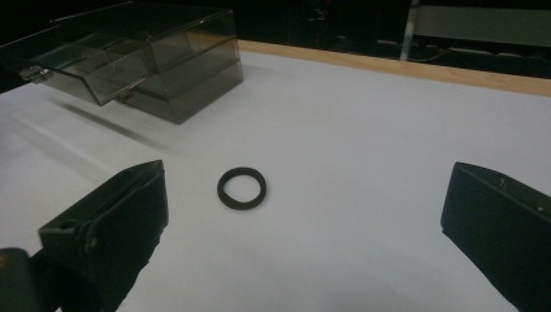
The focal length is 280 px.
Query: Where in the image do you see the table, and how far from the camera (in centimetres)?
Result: [389, 142], 29.8 centimeters
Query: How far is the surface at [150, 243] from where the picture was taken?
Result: 7.6 centimeters.
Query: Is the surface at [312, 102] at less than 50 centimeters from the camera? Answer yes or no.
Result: Yes.
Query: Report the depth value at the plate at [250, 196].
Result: Not visible.
